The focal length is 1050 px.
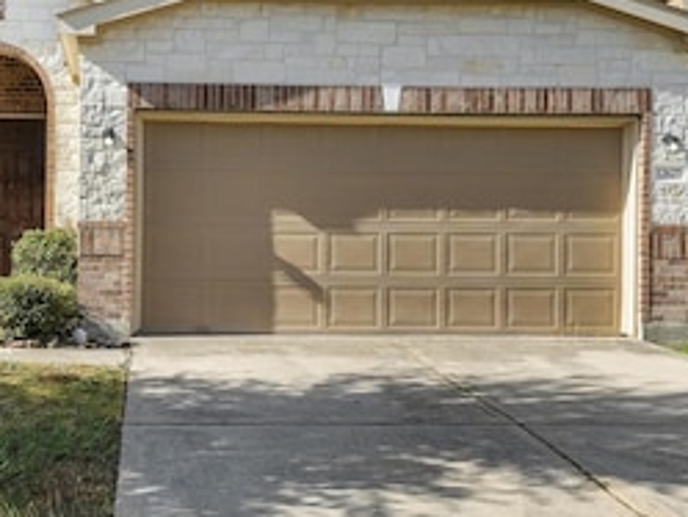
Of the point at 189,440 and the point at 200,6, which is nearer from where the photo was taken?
the point at 189,440

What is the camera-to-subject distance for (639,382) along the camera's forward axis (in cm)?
943

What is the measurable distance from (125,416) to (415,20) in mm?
6203

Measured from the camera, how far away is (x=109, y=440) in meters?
6.54

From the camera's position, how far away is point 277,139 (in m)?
11.7

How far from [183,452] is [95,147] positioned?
5.47 meters

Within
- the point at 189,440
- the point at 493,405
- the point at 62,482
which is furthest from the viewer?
the point at 493,405

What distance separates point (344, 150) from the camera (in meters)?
11.8

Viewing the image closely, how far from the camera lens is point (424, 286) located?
39.0 feet

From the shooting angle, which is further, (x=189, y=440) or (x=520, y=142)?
(x=520, y=142)

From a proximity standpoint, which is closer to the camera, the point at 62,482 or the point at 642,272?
the point at 62,482

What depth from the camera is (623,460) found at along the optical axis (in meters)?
6.68

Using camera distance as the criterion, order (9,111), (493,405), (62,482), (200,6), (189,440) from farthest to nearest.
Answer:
1. (9,111)
2. (200,6)
3. (493,405)
4. (189,440)
5. (62,482)

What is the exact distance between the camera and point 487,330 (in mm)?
12019

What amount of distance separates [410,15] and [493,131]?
5.23ft

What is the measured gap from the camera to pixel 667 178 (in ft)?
39.5

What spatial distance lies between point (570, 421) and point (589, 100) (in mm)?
5206

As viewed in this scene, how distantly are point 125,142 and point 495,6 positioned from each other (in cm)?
429

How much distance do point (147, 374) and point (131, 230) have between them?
8.28 ft

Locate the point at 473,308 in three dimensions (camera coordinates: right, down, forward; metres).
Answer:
(1.41, 0.56, 12.00)

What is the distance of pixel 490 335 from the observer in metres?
12.0

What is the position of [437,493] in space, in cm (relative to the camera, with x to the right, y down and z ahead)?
(49, 128, 580)

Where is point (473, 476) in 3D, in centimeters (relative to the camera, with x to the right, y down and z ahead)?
(73, 125, 615)
